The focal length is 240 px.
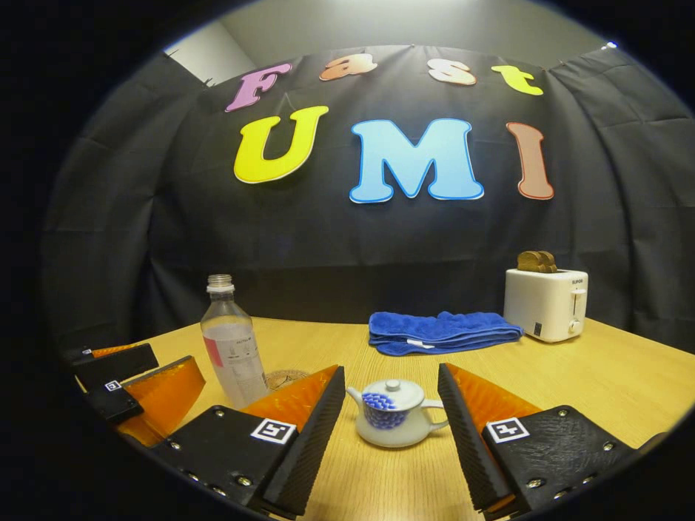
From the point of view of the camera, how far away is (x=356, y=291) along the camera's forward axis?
0.652 metres

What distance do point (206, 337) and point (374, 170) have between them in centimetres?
62.0

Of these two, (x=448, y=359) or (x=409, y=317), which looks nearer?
(x=448, y=359)

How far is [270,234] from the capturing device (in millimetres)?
686

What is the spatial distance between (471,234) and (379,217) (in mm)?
263

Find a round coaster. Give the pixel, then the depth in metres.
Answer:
(285, 378), 0.313 metres

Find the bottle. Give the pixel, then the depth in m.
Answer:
[234,356], 0.203 m

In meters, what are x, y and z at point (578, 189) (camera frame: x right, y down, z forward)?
(0.781, -0.304, 0.488)

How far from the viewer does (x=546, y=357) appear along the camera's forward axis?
271mm

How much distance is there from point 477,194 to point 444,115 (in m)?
0.352

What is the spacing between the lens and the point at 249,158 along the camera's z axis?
669 mm

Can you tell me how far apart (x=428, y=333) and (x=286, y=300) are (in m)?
0.425

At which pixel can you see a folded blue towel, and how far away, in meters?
(441, 331), 0.454 meters

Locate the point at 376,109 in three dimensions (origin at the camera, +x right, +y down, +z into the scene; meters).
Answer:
(0.069, -0.587, 0.655)

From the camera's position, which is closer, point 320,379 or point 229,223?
point 320,379

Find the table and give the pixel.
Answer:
[620,387]

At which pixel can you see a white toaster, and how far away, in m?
[547, 303], 0.334 m

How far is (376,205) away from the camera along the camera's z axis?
63.5 centimetres

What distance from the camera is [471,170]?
578 millimetres

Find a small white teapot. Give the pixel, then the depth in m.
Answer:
(393, 422), 0.160 m

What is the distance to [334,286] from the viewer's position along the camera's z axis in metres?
0.662

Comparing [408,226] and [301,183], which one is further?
[301,183]

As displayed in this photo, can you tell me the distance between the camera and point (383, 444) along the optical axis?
0.160 metres
